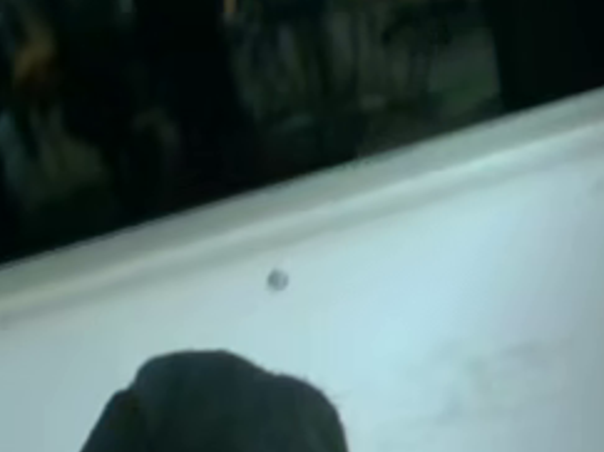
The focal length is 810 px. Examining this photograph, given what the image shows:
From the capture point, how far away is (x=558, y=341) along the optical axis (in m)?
0.789

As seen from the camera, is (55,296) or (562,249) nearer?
(55,296)

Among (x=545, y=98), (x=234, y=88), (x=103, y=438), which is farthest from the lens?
(x=545, y=98)

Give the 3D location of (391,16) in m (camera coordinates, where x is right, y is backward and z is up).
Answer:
(0.071, -0.662, 0.172)

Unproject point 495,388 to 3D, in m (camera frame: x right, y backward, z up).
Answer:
(0.173, -0.803, -0.147)

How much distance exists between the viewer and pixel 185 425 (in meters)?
0.085

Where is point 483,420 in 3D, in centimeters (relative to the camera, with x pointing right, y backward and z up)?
(16.5, -81.9, -18.0)

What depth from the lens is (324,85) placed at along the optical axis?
2.231 ft

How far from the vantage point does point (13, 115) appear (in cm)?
64.2

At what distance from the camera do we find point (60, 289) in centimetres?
67.9

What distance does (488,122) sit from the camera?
72.4 cm

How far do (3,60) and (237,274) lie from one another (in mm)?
266

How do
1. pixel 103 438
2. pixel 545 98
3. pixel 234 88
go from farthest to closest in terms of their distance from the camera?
pixel 545 98 → pixel 234 88 → pixel 103 438

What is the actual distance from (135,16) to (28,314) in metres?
0.275

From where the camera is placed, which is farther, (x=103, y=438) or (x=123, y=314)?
(x=123, y=314)

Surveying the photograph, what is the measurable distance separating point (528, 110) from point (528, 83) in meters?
0.025

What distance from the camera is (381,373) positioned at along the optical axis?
2.538ft

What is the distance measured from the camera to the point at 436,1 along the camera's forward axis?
664 mm

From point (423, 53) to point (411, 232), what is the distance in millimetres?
150

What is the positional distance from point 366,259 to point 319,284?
1.79 inches

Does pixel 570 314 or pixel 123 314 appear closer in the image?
pixel 123 314

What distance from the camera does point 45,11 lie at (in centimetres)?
60.6

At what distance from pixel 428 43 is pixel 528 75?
0.093 m
